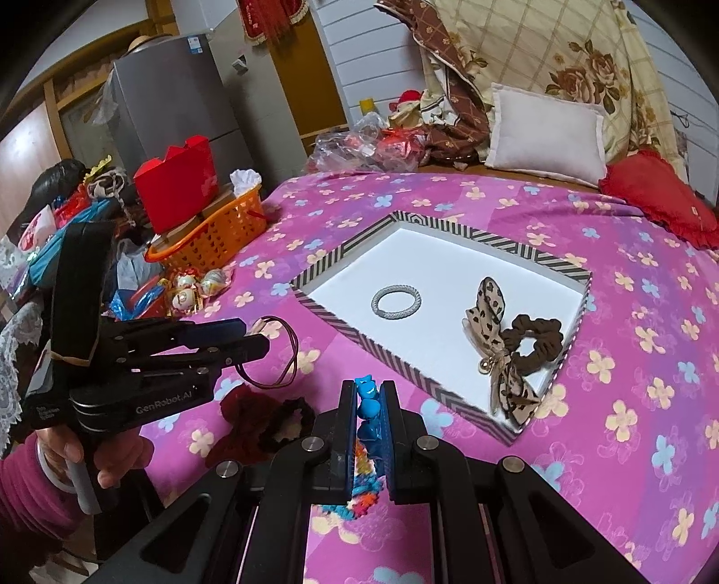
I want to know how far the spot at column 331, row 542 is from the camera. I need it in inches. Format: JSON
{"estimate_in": 6.6}
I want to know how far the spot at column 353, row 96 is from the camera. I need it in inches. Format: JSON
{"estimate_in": 38.5}
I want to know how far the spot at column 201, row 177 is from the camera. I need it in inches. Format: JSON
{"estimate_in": 19.0}
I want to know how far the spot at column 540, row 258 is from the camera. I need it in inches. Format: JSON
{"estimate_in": 11.5}
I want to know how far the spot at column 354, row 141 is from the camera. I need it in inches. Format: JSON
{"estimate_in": 35.1}
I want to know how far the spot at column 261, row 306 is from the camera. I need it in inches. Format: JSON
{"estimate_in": 16.4}
